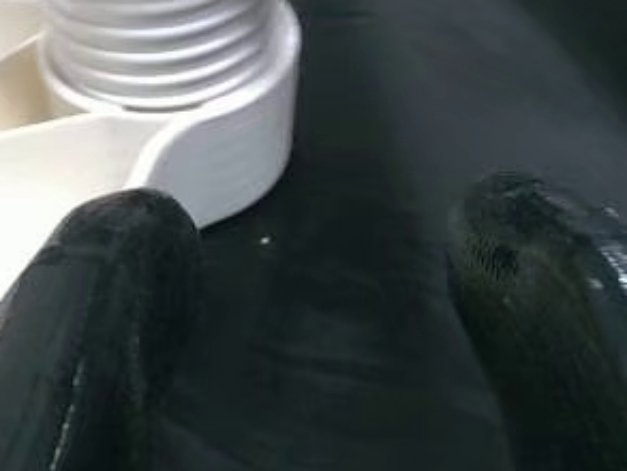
Operator: How much farther into the scene does the threaded socket seen at 163,37 lie than the spot at pixel 533,200?
Robot: 3.1 inches.
Operator: How much farther into the scene does the spot at pixel 551,43 lie than the spot at pixel 227,31?
Robot: 3.8 inches.
Operator: How much farther into the scene does the spot at pixel 142,163 lie than the spot at pixel 82,341?
Robot: 4.2 inches.
